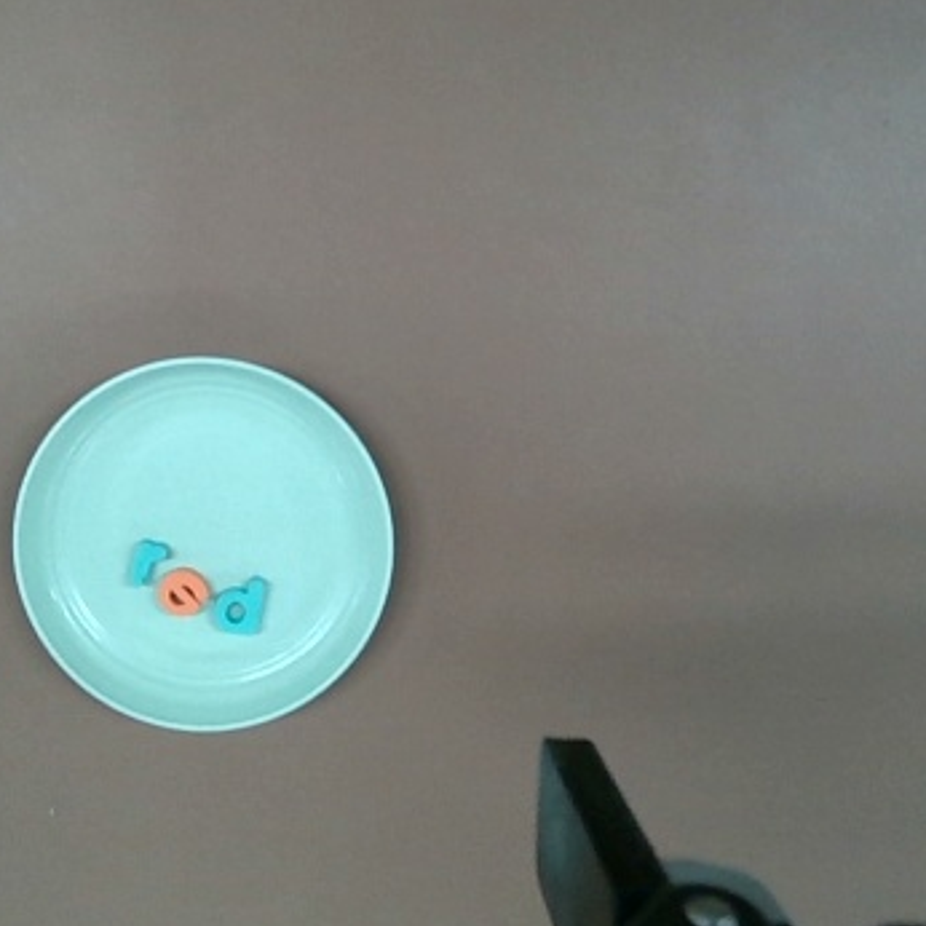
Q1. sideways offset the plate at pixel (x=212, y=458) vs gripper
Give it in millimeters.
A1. 39 mm left

